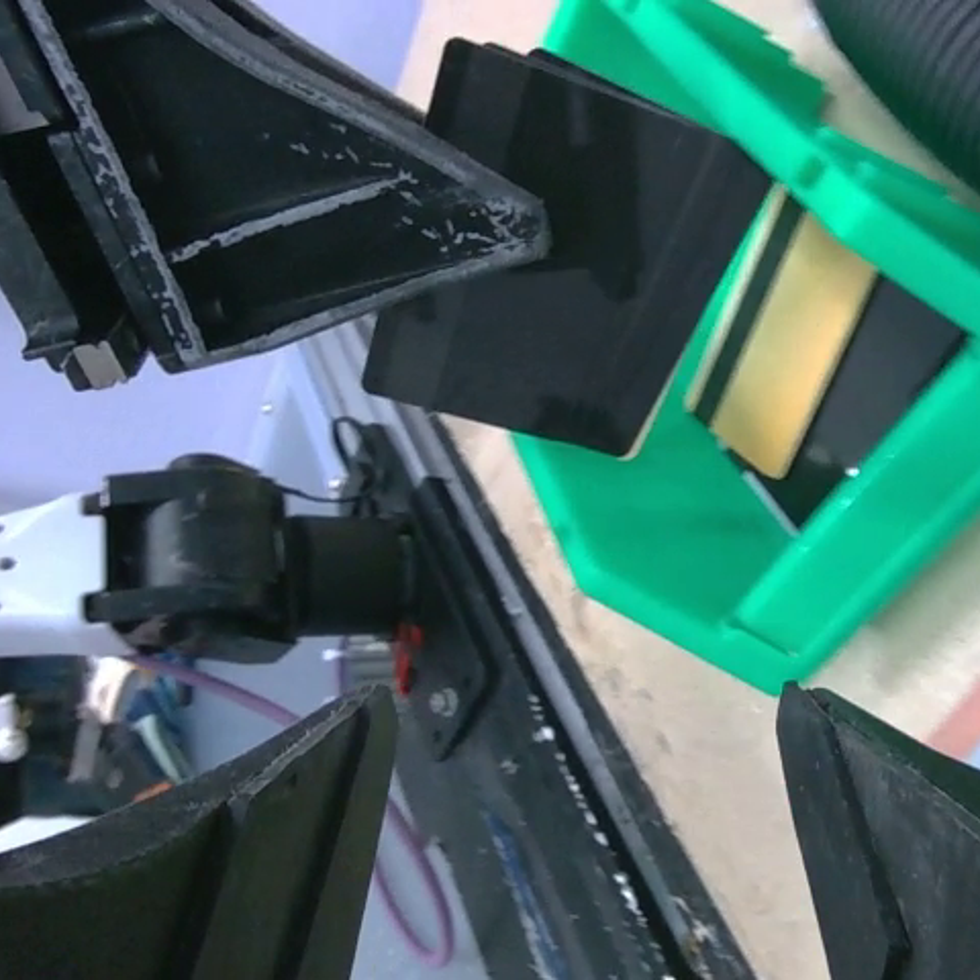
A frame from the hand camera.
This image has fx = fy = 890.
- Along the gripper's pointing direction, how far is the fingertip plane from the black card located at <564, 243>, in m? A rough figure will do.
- 0.10 meters.
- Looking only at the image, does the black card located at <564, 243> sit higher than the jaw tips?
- Yes.
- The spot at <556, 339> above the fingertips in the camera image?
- Yes.
